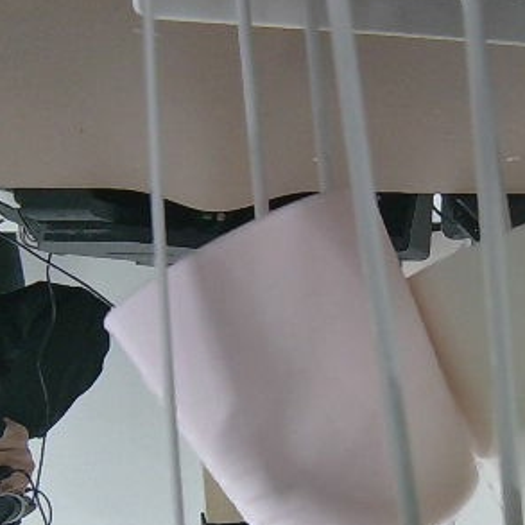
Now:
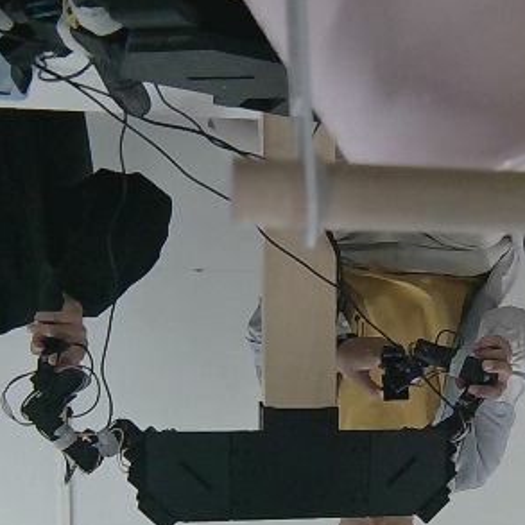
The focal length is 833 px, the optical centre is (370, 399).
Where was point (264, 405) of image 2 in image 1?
[206, 521]
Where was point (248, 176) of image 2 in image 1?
out of view
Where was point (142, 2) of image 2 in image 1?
[54, 202]
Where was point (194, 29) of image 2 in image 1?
[109, 224]
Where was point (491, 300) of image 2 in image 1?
hidden
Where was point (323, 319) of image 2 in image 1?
hidden
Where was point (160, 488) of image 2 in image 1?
out of view
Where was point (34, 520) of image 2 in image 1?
out of view
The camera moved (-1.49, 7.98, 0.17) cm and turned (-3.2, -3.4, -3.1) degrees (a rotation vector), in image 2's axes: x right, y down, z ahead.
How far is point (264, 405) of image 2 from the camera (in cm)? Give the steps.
Match in image 1: (206, 521)
Lens distortion: small
Without the rotation = (206, 521) rotated by (3.2, 3.4, 3.1) degrees = (253, 465)
Parallax in y = 465 - 405 = 60 px
Pixels from centre = 465 - 399 = 66 px
Depth = (focal length * move down - pixels from centre * move ahead) / parallax = (833 * 7.98 - 66 * 0.17) / 60 = (6647.34 - 11.22) / 60 = 6636.12 / 60 = 110.6 cm
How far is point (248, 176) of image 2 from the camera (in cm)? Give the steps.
Match in image 1: out of view, so can't triangulate
Depth by eye: about 15.3 cm
